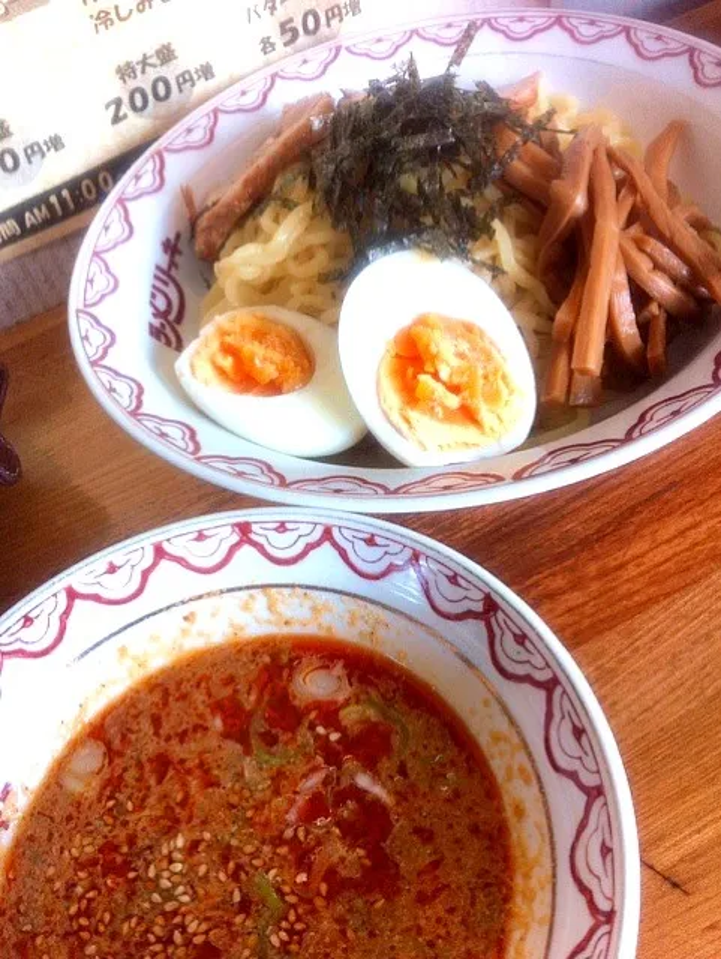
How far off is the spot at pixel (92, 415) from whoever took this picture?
35.3 centimetres.

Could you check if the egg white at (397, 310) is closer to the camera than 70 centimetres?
Yes.

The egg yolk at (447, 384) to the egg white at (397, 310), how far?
2.6 centimetres.

